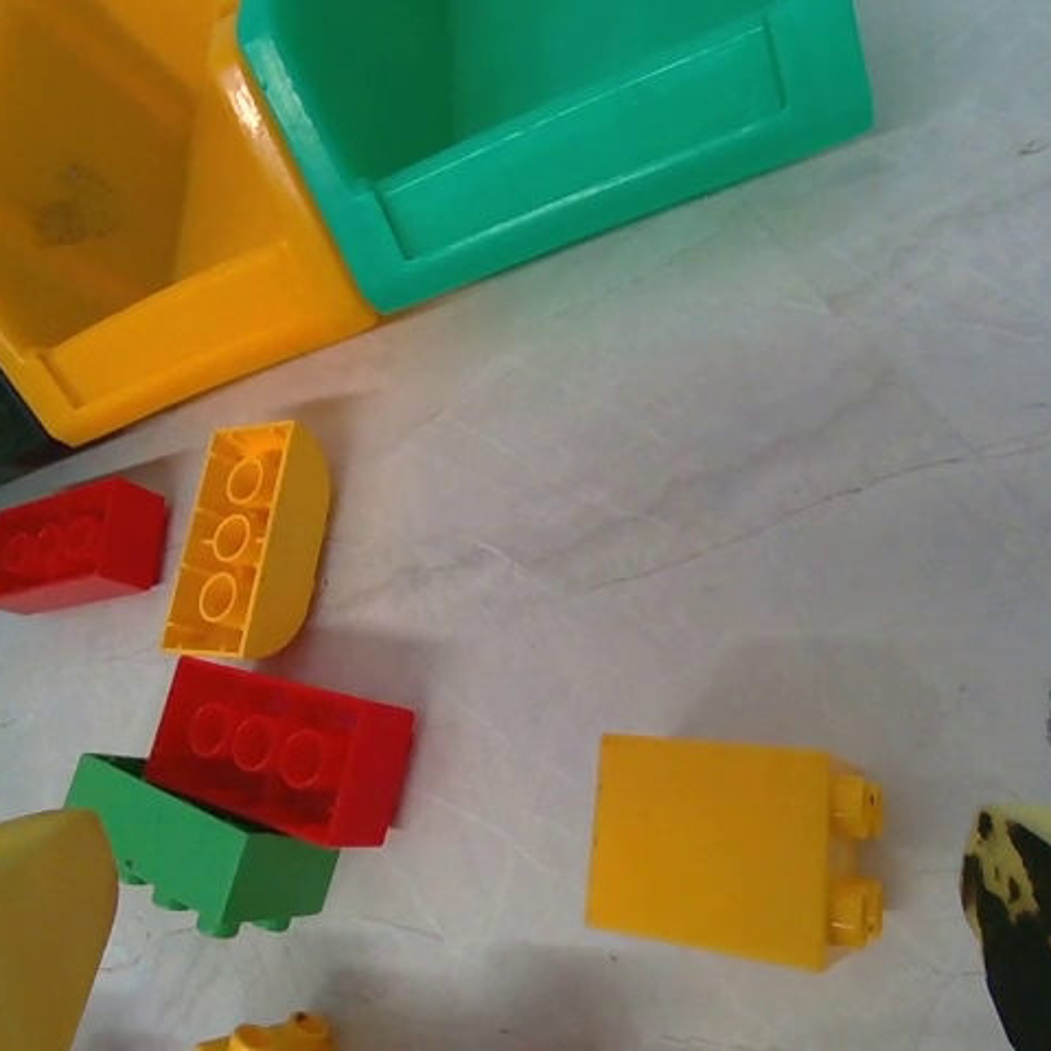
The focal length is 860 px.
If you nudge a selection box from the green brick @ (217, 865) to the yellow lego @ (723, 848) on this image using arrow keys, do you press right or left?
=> right
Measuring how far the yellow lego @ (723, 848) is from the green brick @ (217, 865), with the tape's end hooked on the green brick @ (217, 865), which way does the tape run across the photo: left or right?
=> right
